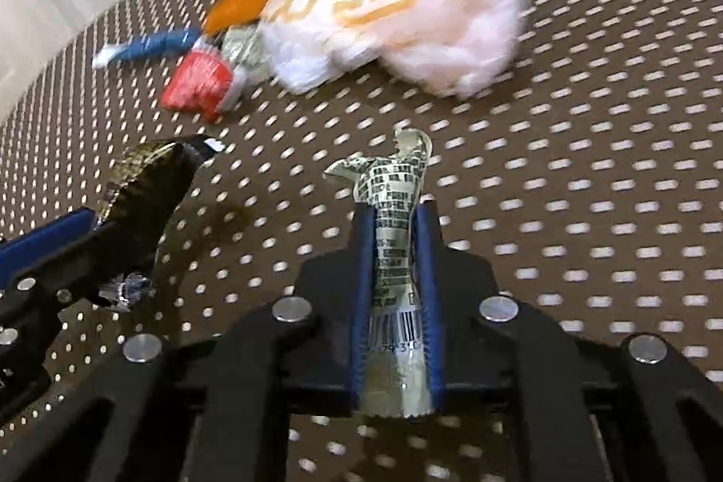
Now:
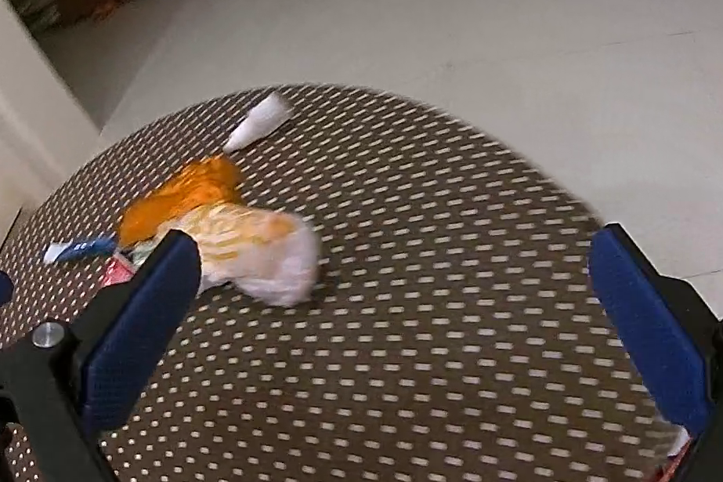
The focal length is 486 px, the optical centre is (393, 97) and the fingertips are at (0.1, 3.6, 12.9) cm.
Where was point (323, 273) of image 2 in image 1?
[515, 57]
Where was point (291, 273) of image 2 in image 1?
[481, 39]
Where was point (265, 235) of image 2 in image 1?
out of view
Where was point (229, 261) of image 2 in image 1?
[390, 18]
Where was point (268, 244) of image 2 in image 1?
out of view
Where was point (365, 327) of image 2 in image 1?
[578, 130]
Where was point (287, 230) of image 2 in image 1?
out of view
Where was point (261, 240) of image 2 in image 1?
out of view
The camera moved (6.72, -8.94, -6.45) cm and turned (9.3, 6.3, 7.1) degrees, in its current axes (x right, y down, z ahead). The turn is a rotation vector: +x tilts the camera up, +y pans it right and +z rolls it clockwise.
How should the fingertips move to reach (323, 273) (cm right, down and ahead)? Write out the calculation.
In image 1: (515, 57)
Lens distortion: small
Corrected for the turn = (515, 57) rotated by (-9.3, -6.3, -7.1) degrees = (458, 125)
Shift in y = 125 - 273 = -148 px
Pixels from centre = 125 - 97 = 28 px
Depth = (focal length · move down - pixels from centre · move ahead) / shift = (486 · (-8.94) - 28 · (-6.45)) / (-148) = (-4344.84 - (-180.6)) / (-148) = -4164.24 / (-148) = 28.1 cm
Right of the camera ≈ -4.3 cm
Down from the camera ≈ 10.7 cm
From the fingertips = (right, down, depth) - fingertips = (-4.3, 10.7, 28.1) - (0.1, 3.6, 12.9) = (-4.4, 7.1, 15.2) cm
Between the fingers? no
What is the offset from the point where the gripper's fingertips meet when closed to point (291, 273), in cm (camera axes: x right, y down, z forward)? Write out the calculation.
In image 1: (481, 39)
Lens distortion: small
Corrected for the turn = (481, 39) rotated by (-9.3, -6.3, -7.1) degrees = (423, 111)
Shift in y = 111 - 273 = -162 px
Pixels from centre = 111 - 97 = 14 px
Depth = (focal length · move down - pixels from centre · move ahead) / shift = (486 · (-8.94) - 14 · (-6.45)) / (-162) = (-4344.84 - (-90.3)) / (-162) = -4254.54 / (-162) = 26.3 cm
Right of the camera ≈ -5.9 cm
Down from the camera ≈ 10.1 cm
From the fingertips = (right, down, depth) - fingertips = (-5.9, 10.1, 26.3) - (0.1, 3.6, 12.9) = (-6.0, 6.5, 13.4) cm
Between the fingers? no
